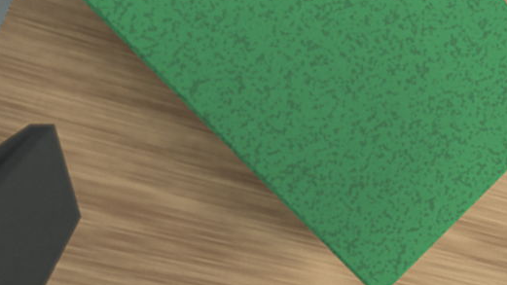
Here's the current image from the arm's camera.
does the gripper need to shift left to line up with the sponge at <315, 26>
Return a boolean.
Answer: true
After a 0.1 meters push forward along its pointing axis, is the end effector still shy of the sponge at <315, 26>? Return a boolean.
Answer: false
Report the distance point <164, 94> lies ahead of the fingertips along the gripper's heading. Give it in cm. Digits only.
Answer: 6.6
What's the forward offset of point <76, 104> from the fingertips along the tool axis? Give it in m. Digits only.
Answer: 0.060
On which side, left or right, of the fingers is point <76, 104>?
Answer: left
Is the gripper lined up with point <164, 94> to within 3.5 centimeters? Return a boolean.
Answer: false
